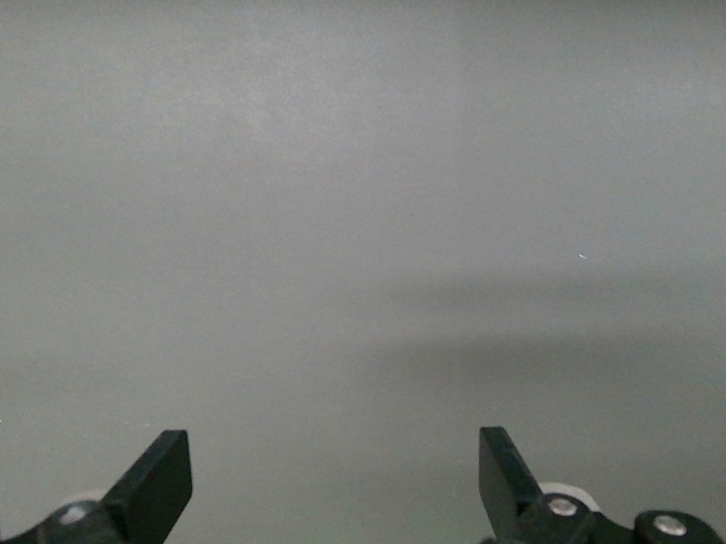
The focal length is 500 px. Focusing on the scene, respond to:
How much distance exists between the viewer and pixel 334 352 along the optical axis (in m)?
0.579

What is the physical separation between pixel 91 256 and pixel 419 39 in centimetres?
43.4

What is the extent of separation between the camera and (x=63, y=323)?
586 mm

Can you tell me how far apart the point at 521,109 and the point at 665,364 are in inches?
13.21

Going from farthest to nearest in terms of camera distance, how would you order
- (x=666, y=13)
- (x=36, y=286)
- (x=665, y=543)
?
(x=36, y=286) → (x=666, y=13) → (x=665, y=543)

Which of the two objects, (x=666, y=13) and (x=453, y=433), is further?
(x=453, y=433)

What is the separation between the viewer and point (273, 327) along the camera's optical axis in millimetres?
576

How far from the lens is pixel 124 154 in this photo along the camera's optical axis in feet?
1.780

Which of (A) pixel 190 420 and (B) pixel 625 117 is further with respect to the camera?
(A) pixel 190 420

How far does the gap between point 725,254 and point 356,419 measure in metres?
0.455

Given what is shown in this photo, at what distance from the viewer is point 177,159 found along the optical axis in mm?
541

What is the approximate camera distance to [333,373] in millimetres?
584

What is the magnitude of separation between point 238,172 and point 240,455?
0.343m

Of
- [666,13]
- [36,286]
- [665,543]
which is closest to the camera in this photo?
[665,543]

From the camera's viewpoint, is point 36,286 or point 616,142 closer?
point 616,142

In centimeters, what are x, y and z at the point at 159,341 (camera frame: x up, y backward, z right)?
(-8.1, -58.5, -24.0)

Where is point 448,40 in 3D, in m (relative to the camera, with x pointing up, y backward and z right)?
(0.237, -0.505, 0.088)

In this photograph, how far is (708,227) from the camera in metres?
0.532

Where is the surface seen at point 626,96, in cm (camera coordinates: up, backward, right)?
(18.2, -50.8, 27.3)

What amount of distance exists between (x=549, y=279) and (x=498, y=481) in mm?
459

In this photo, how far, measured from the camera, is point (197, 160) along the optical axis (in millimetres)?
541

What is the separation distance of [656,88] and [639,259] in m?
0.179

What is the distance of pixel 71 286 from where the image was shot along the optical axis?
576 millimetres
